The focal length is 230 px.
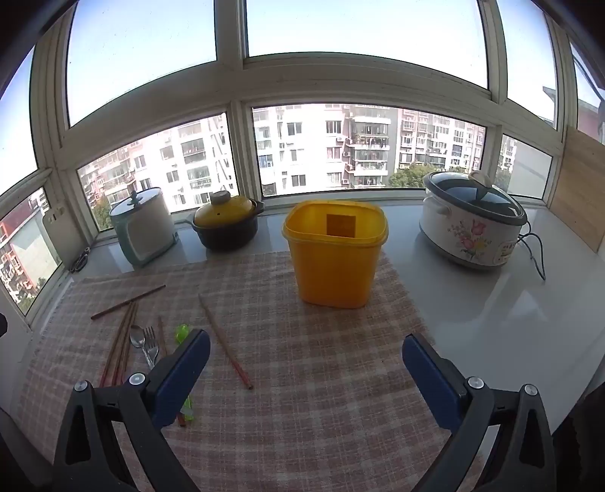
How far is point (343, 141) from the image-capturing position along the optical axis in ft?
2.00

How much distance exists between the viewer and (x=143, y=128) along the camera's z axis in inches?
17.56

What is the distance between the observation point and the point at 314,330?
13.44 inches

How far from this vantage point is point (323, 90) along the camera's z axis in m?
0.46

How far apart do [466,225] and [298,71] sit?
50.7 centimetres

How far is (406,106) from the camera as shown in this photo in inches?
20.39

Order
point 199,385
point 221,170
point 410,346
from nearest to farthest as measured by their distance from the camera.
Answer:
1. point 410,346
2. point 199,385
3. point 221,170

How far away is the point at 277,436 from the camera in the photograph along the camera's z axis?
0.714 ft

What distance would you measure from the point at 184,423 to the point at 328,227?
14.85 inches

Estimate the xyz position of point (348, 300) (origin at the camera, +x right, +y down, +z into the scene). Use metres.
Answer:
(0.069, 0.058, 0.356)

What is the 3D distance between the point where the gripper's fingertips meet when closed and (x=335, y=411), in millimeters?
186

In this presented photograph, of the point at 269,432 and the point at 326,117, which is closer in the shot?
the point at 269,432

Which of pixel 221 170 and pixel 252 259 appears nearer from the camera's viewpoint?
pixel 252 259

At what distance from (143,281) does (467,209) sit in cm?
70.2

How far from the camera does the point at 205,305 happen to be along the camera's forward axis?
1.275 feet

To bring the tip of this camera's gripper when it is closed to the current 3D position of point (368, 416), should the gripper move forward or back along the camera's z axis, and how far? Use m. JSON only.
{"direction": "forward", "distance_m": 0.102}

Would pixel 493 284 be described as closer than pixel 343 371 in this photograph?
No

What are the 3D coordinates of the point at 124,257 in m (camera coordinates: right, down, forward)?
(-0.533, -0.017, 0.537)

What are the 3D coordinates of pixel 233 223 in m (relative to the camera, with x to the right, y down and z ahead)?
(-0.151, -0.085, 0.472)

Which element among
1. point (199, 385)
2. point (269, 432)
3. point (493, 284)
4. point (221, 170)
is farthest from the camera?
point (221, 170)

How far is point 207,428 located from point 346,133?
2.414 ft

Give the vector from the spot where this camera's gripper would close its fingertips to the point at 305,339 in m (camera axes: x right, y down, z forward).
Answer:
(0.000, 0.076, 0.201)

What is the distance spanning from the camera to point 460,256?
404 millimetres

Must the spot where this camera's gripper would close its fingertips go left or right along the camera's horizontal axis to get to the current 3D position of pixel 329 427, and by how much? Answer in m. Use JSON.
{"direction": "right", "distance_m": 0.028}

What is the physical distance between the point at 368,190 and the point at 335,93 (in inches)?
13.07

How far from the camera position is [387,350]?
0.30 metres

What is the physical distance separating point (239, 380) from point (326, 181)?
601 mm
